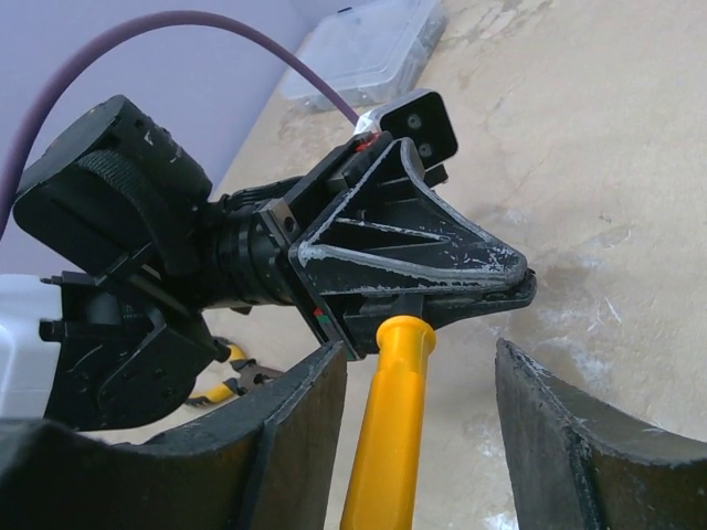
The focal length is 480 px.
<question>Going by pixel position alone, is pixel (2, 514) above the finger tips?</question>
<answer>no</answer>
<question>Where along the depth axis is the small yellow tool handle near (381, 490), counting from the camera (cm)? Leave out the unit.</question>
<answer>11</answer>
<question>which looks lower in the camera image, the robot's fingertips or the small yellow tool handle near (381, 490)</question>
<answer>the small yellow tool handle near (381, 490)</answer>
